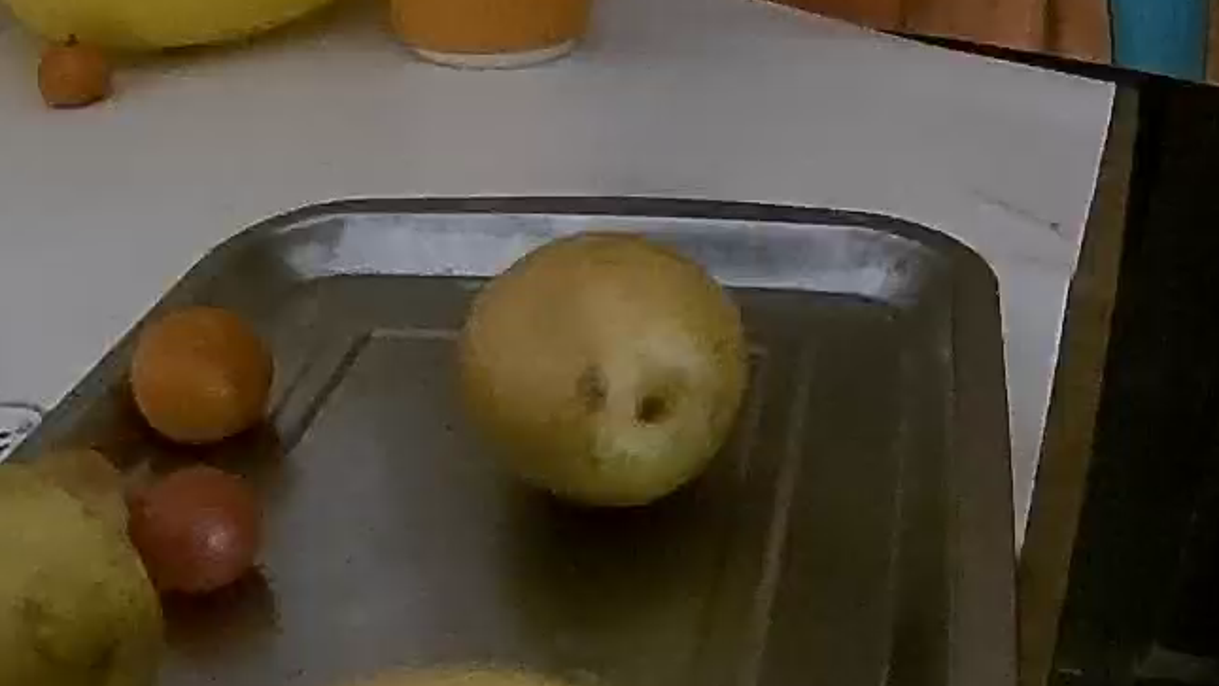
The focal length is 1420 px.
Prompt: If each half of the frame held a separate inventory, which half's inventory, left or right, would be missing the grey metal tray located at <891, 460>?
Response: left

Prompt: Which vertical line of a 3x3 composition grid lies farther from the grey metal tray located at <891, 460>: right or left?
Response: left

